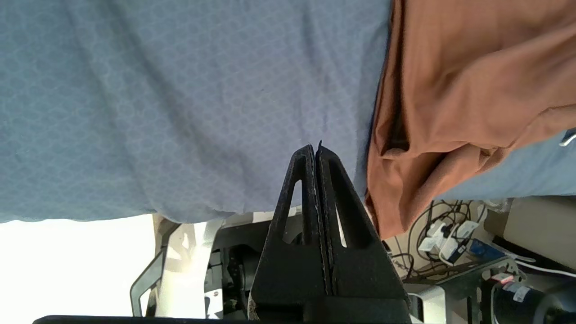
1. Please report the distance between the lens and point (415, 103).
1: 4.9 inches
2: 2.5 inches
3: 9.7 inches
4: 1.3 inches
3
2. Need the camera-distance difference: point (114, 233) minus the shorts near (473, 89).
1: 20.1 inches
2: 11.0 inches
2
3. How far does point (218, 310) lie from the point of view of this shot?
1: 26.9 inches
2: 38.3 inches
1
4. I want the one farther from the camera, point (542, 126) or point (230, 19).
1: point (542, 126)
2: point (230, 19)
1
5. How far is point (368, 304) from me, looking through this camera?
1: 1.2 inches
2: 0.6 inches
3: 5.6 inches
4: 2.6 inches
4
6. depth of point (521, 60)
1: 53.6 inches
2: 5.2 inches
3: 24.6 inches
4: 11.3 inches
4
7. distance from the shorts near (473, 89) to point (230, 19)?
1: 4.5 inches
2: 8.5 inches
2
